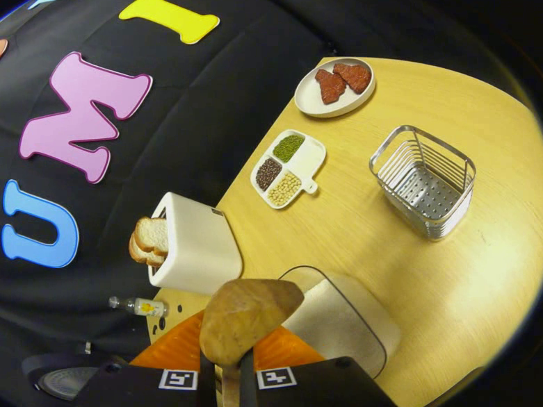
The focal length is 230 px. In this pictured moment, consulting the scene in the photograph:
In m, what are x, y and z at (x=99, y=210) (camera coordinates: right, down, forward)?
(-0.487, 0.017, 0.497)

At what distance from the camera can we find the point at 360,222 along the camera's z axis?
301 millimetres

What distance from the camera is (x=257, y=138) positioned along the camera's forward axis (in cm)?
68.0

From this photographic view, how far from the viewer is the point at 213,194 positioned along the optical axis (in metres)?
0.676

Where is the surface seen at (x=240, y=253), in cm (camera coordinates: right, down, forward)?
(-6.2, 12.0, 45.4)

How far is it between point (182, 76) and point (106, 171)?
371 millimetres

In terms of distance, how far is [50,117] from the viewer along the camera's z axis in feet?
1.046

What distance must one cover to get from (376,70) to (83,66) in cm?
71.7

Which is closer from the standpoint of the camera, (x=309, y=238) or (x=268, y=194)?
(x=309, y=238)

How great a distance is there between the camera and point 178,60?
1.507ft

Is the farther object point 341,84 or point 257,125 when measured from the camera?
point 257,125

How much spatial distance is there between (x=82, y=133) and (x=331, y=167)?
0.603 meters

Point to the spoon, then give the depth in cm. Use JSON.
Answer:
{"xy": [241, 317], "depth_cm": 8.2}

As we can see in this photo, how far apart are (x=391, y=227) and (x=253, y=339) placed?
250 millimetres

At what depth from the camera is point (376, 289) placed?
0.242 metres

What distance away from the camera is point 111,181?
1.619 feet

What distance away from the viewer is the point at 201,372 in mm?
59

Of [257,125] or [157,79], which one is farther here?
[257,125]
